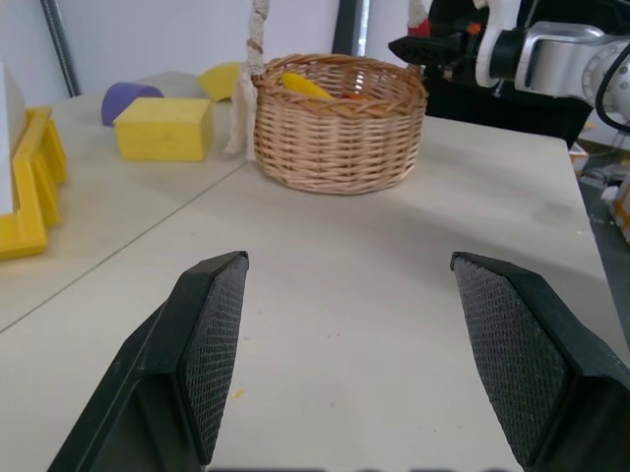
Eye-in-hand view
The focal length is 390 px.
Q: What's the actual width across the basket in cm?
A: I'd say 18.4 centimetres.
